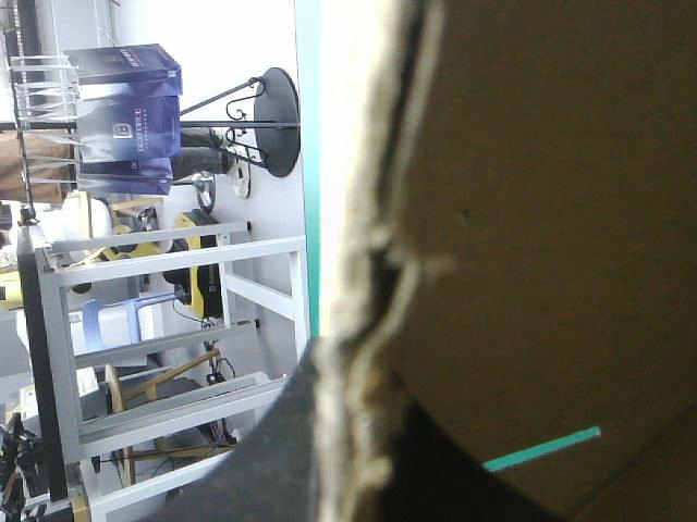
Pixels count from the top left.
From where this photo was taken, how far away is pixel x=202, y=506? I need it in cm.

6.0 centimeters

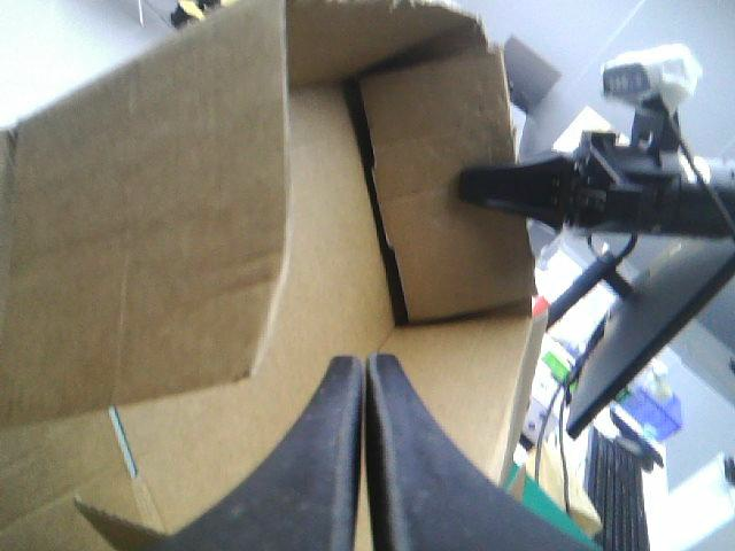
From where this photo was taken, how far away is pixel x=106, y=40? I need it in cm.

337.1 centimeters

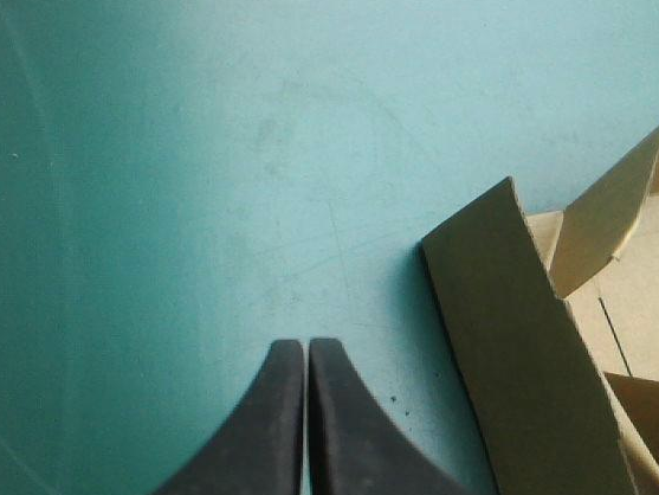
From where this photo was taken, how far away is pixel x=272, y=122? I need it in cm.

37.0 centimeters

